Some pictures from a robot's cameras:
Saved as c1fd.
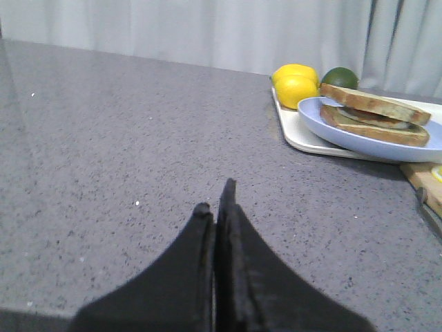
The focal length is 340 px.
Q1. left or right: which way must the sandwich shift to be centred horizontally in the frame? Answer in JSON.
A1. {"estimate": "left"}

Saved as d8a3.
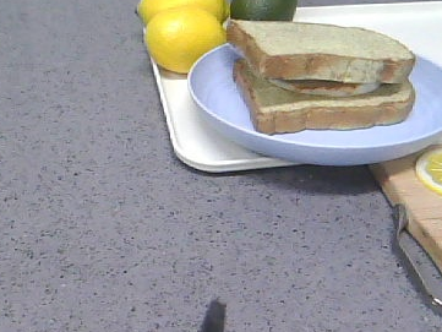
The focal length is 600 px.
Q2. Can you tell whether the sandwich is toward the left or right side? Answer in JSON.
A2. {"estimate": "right"}

